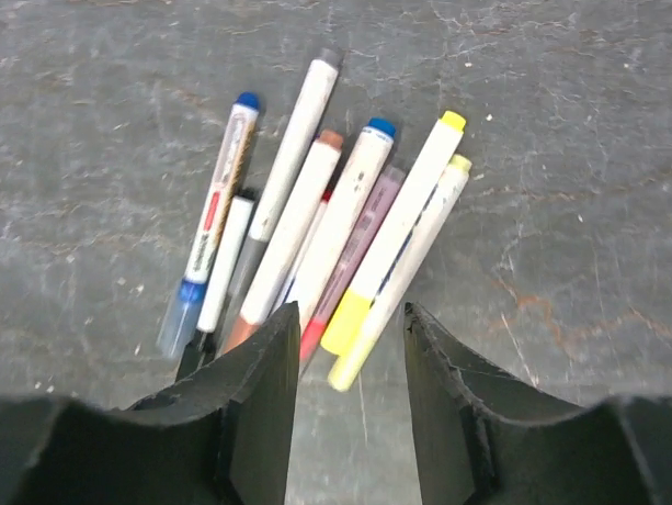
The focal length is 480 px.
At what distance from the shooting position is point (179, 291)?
0.769 feet

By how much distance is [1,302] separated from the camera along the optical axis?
25.8cm

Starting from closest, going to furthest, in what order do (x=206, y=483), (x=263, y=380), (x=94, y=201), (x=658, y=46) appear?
(x=206, y=483) < (x=263, y=380) < (x=658, y=46) < (x=94, y=201)

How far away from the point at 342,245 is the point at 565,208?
10.5cm

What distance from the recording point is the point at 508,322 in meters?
0.22

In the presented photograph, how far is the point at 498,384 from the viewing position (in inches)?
3.23

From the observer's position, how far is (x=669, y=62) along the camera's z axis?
0.20 metres

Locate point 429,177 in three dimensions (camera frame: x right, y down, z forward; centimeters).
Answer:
(4.2, -3.4, 21.3)

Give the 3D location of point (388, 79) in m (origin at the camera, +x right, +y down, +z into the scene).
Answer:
(0.025, -0.081, 0.221)

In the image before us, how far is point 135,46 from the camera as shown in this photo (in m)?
0.24

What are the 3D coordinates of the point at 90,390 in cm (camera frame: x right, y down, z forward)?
(-13.0, 7.3, 25.5)

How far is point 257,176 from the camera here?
9.18 inches

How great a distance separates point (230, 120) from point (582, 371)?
0.20 meters

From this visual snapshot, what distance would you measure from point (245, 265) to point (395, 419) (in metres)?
0.11

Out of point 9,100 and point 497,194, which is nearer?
point 497,194

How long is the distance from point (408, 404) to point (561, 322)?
0.275ft

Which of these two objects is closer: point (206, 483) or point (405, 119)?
point (206, 483)

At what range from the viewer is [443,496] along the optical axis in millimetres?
81

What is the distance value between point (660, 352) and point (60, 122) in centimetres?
31.4

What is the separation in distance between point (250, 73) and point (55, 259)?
14.0 cm

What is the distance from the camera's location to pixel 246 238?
23.3 centimetres

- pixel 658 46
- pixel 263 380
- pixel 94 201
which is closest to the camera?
pixel 263 380
